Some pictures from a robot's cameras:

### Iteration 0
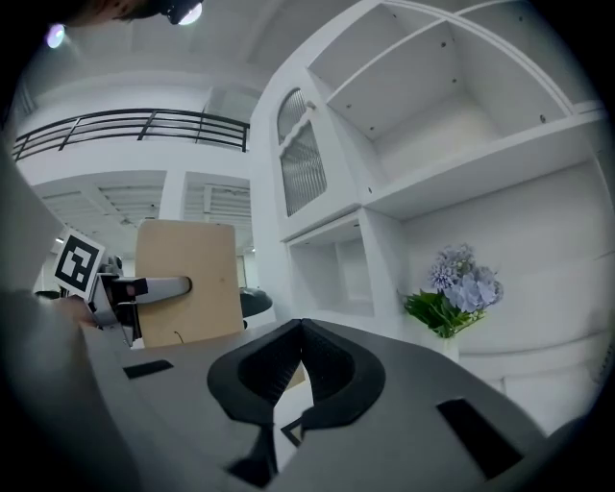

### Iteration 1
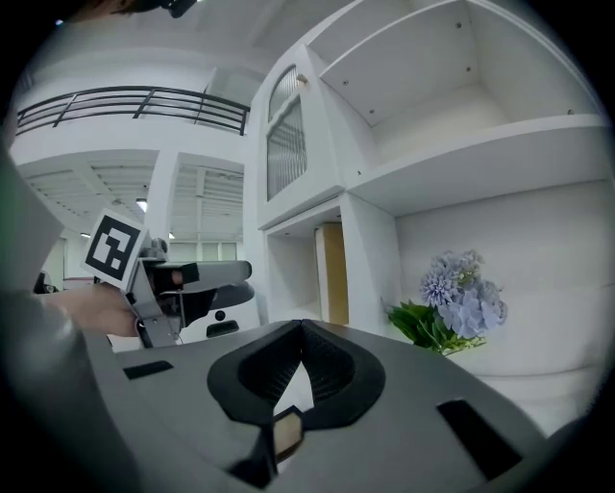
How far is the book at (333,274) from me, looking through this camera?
Close to 28 cm.
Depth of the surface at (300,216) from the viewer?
Approximately 28 cm.
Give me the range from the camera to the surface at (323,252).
That's 29 cm.
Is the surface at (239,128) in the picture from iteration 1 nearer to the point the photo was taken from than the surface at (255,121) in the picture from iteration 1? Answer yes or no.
No
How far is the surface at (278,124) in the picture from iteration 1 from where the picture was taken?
35 cm.
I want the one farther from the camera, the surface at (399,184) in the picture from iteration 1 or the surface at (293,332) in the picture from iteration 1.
The farther one is the surface at (399,184) in the picture from iteration 1.
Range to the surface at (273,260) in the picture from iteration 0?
The depth is 110 cm.
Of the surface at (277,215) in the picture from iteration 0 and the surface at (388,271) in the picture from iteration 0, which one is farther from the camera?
I'd go with the surface at (277,215) in the picture from iteration 0.
